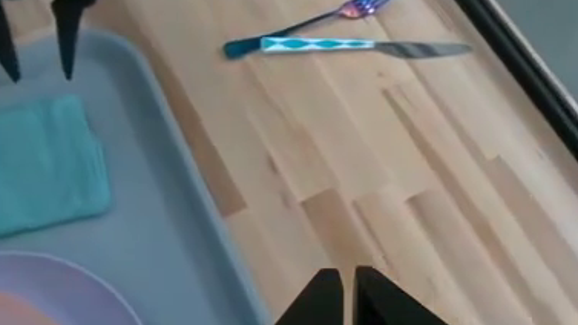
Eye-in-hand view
Which is nearer in depth, the surface at 26,301 or the surface at 26,36?
Answer: The surface at 26,301, by the look of it.
Which is closer to the camera if you compare the surface at 543,23 and the surface at 197,88?
Answer: The surface at 197,88 is nearer.
Depth reading at the surface at 224,143? I need it in cm.
Answer: It's 48.5cm away.
What is the range offset of the surface at 325,31 behind the surface at 197,221? I need it in cm.
Answer: Around 10.2cm, I think.
